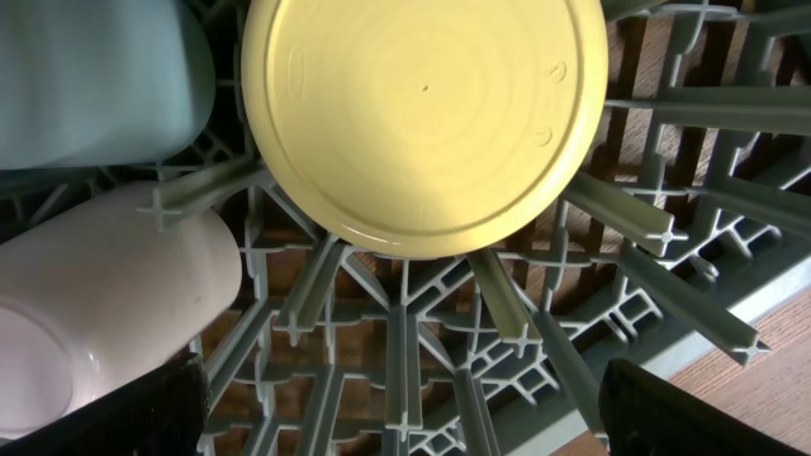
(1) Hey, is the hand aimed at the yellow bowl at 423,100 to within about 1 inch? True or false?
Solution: False
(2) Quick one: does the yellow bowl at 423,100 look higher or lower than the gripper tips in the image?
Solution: In the image, the yellow bowl at 423,100 appears higher than the gripper tips.
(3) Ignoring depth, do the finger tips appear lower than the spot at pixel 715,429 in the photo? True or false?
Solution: False.
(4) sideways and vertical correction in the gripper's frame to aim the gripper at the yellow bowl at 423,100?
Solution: Go 0.2 inches right and 2.2 inches up.
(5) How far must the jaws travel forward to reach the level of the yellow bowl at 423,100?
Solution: Around 1.6 inches forward.
